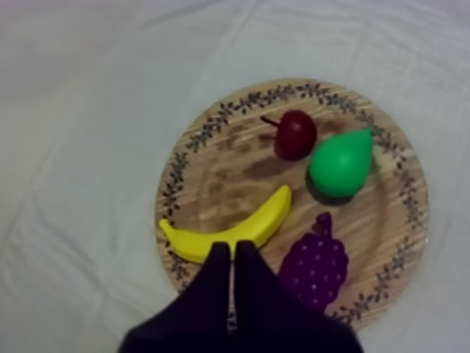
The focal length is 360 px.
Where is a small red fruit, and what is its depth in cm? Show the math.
Location: (294, 134)
Endpoints: (286, 112), (299, 159)
Size in the image = sqrt((299 - 286)**2 + (159 - 112)**2) = 49 px
True size ~ 5.8 cm
Distance = focal length * true size / size in the image = 360 * 5.8 / 49 = 42.6 cm
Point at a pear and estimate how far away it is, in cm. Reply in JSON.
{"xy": [341, 163], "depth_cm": 36.1}
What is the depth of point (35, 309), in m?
0.48
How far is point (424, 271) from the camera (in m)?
0.36
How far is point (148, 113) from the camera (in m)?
0.52
